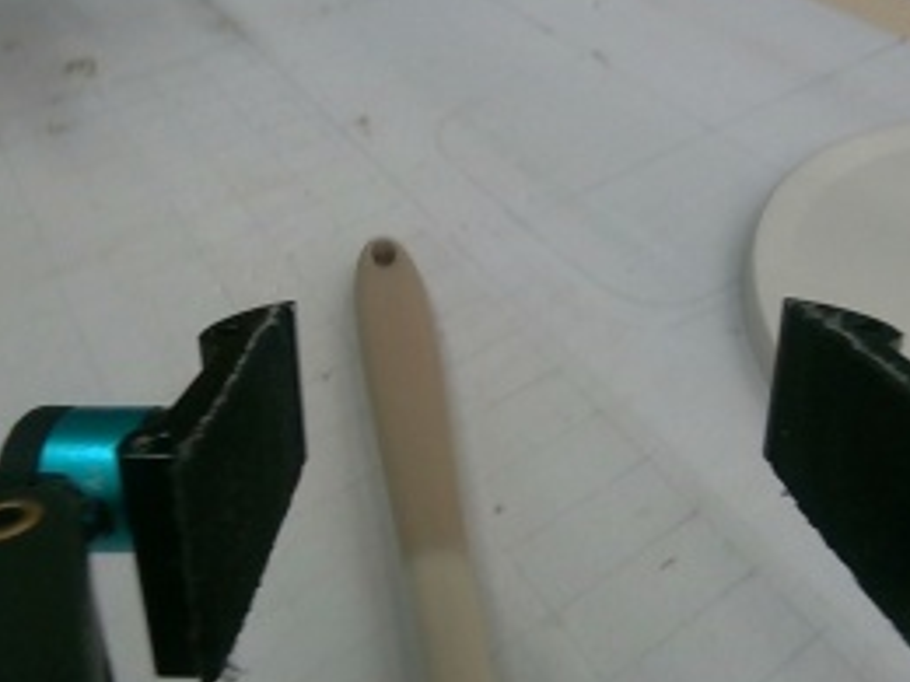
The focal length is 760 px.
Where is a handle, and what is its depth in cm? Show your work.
Pixel: (418, 414)
Opposite edges: (389, 499), (461, 487)
Apparent size = √((461 - 389)² + (499 - 487)²) = 73 px
Actual size ≈ 1.9 cm
Depth = focal length × actual size / apparent size = 760 × 1.9 / 73 = 19.8 cm
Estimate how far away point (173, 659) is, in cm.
7.1
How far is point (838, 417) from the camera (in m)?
0.090
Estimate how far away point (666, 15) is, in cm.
38.3
